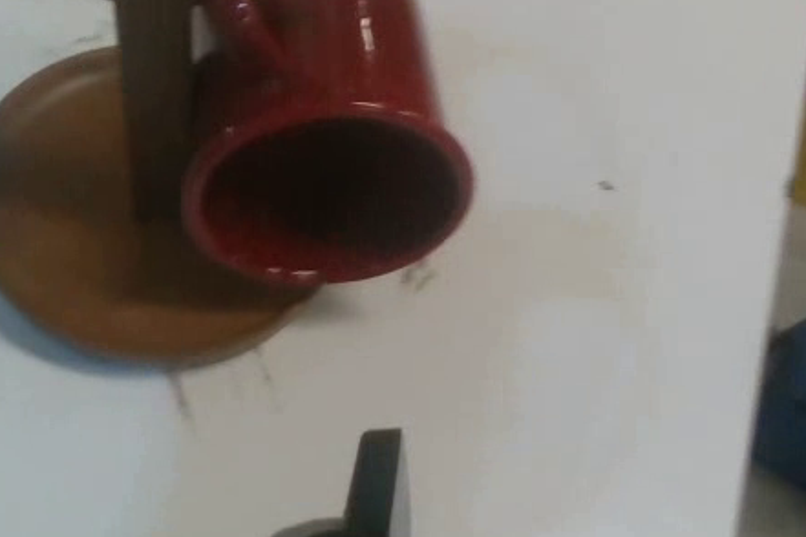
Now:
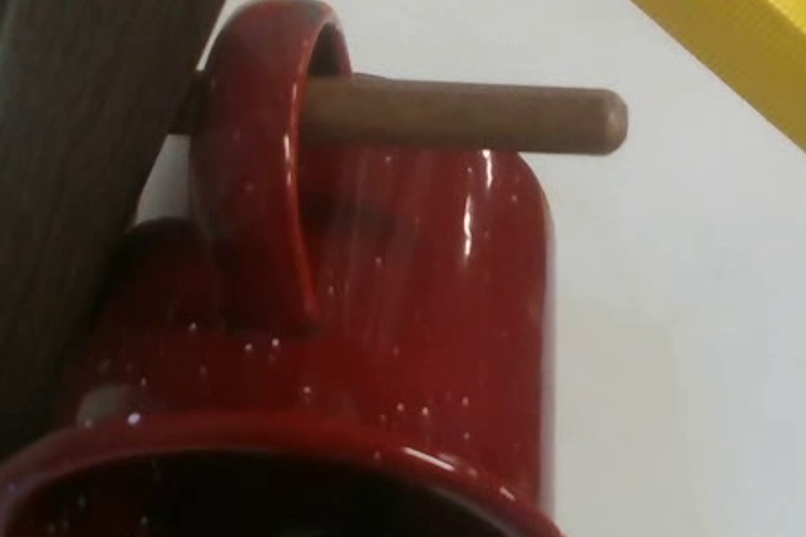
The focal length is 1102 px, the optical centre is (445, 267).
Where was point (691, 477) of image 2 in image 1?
[593, 108]
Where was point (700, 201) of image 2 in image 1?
out of view
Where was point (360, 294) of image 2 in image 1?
[307, 50]
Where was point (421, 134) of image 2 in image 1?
out of view
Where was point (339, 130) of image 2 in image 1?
out of view
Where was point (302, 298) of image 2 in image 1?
[278, 59]
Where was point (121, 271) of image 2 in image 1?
[198, 83]
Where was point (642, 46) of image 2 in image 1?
out of view
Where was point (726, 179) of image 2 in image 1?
out of view
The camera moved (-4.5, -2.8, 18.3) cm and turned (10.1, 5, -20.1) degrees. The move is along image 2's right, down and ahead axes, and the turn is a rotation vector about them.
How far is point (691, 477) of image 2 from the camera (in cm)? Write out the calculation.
In image 1: (593, 108)
Lens distortion: small
Without the rotation = (593, 108) rotated by (-10.1, -5, 20.1) degrees = (508, 343)
Shift in x = 508 − 691 = -183 px
Pixels from centre = 508 − 445 = 63 px
Depth = (focal length × move right − pixels from centre × move ahead) ÷ shift = (1102 × (-4.5) − 63 × 18.3) ÷ (-183) = (-4959 − 1152.9) ÷ (-183) = -6111.9 ÷ (-183) = 33.4 cm
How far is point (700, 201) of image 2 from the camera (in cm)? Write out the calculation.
In image 1: out of view, so can't triangulate
Depth ≈ 40.7 cm
